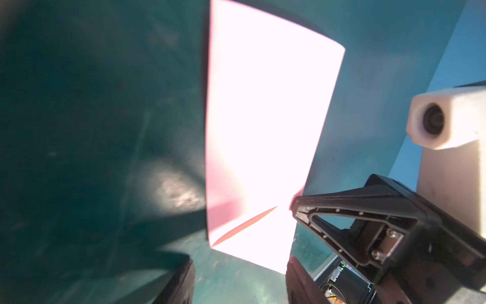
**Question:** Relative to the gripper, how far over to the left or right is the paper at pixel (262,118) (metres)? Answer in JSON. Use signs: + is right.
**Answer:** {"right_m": 0.013}

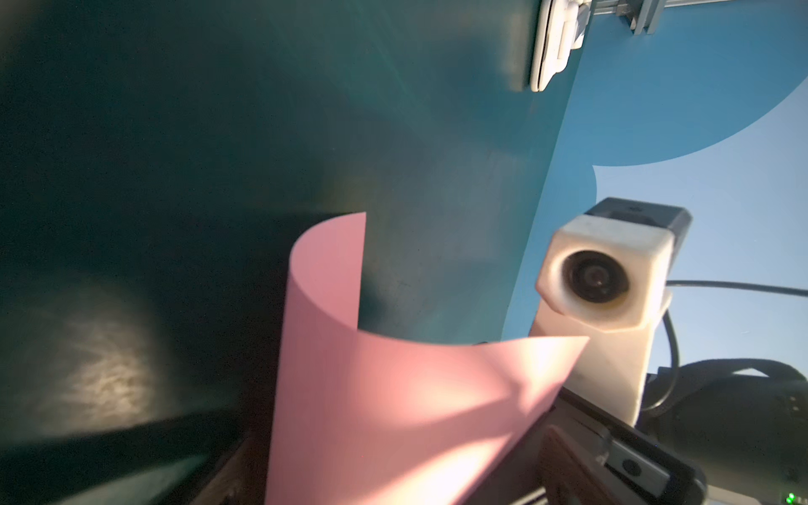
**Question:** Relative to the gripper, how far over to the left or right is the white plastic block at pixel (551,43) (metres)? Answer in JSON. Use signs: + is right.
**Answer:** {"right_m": 0.130}

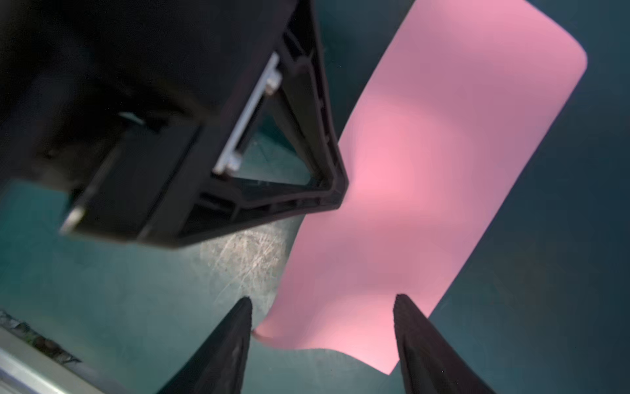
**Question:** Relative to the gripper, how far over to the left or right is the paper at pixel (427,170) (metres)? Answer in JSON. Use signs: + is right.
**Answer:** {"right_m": 0.066}

